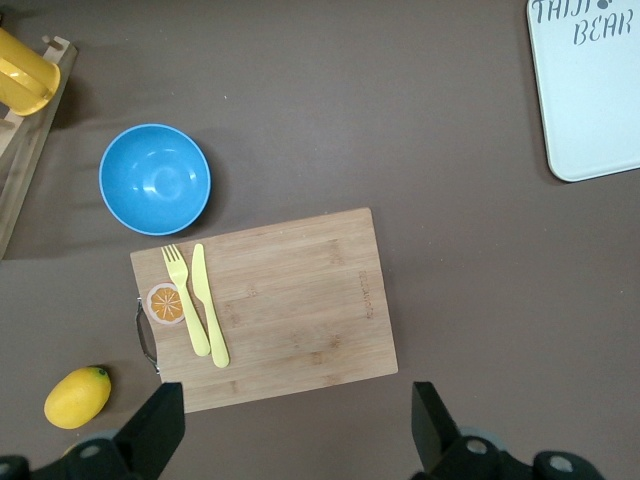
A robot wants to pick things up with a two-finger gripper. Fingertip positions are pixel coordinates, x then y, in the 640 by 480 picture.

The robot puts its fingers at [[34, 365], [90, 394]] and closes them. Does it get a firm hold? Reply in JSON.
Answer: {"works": false, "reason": "finger_hits_object"}

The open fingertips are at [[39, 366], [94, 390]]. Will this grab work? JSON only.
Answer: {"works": false, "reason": "finger_hits_object"}

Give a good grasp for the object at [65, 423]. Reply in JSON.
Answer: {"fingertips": [[60, 371], [104, 418]]}

